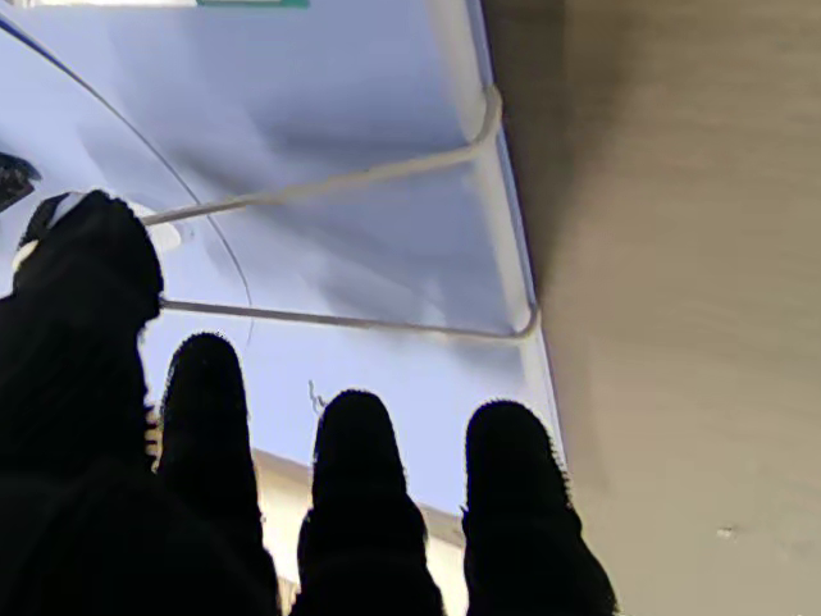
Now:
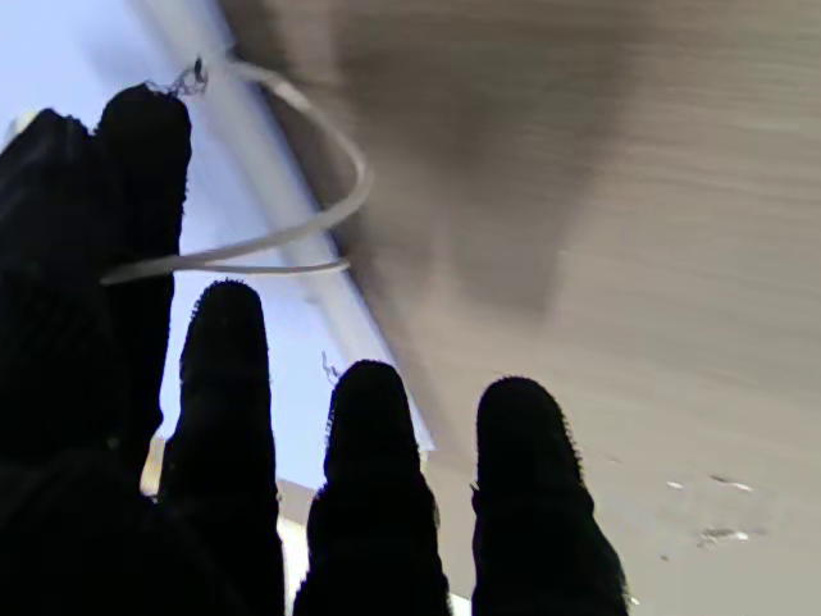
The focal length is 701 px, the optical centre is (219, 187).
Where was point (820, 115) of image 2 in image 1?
out of view
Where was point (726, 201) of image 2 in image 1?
out of view
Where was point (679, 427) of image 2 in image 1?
out of view
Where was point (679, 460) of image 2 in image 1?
out of view
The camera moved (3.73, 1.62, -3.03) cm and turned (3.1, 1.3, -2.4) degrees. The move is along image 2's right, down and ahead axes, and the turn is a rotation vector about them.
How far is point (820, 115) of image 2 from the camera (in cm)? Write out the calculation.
In image 1: out of view, so can't triangulate
Estimated depth ~ 10.8 cm
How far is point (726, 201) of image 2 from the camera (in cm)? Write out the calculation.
In image 1: out of view, so can't triangulate
Estimated depth ~ 12.8 cm
